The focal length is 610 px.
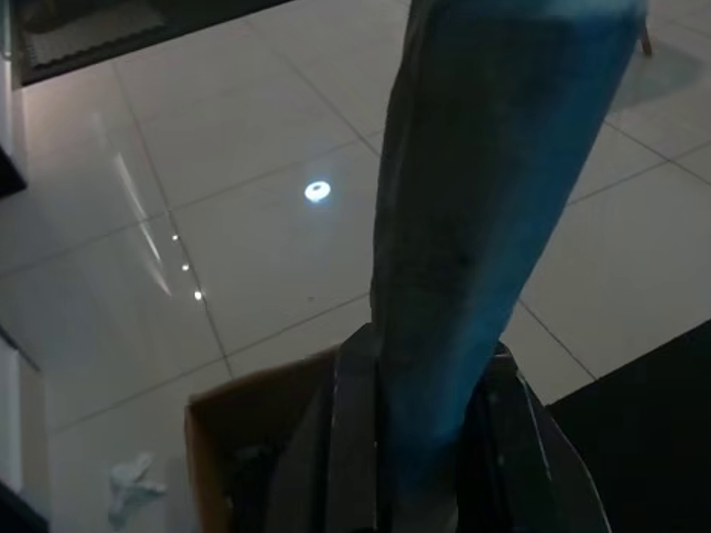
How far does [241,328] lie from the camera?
1.122 meters

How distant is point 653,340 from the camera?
0.964 meters

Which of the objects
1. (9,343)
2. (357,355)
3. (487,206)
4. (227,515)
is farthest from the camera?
(9,343)

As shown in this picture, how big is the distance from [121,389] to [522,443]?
109.4cm

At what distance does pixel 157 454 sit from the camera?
3.140 ft

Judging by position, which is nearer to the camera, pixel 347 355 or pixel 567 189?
pixel 567 189

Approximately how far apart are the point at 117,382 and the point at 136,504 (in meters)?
0.240

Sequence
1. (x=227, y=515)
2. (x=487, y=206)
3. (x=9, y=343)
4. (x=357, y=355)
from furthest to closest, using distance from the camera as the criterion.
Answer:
(x=9, y=343)
(x=227, y=515)
(x=357, y=355)
(x=487, y=206)

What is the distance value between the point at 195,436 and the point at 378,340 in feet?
2.598

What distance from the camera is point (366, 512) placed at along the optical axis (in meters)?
0.062

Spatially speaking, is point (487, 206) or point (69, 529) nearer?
point (487, 206)

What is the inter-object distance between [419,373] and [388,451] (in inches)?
0.60

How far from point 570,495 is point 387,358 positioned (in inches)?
0.99

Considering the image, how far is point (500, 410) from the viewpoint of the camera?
0.238 feet

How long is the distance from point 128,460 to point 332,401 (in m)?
0.994

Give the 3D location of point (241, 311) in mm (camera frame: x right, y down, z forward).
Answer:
(-213, 85, 1154)

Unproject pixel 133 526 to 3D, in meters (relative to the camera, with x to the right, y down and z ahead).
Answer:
(-0.323, 0.378, 0.885)

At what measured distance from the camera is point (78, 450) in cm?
98.5

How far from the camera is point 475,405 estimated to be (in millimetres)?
74

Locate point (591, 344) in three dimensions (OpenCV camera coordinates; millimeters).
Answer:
(386, 129, 979)

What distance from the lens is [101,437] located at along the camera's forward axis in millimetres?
995

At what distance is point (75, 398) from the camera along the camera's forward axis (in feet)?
3.480

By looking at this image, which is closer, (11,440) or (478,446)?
(478,446)
